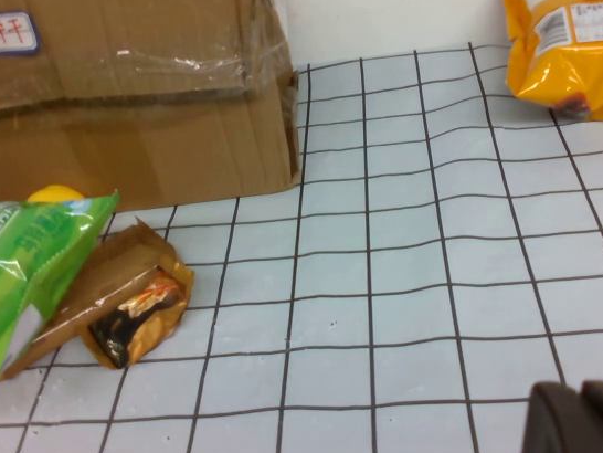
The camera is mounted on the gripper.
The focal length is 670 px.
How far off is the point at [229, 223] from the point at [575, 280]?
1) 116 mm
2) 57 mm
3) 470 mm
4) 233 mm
4
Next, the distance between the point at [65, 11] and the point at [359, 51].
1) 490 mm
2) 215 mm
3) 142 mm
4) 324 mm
4
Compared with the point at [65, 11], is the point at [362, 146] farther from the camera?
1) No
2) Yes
2
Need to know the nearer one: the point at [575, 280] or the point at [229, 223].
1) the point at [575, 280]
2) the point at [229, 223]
1
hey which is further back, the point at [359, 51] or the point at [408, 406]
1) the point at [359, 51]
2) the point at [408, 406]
1
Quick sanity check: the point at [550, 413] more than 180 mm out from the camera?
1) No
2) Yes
1
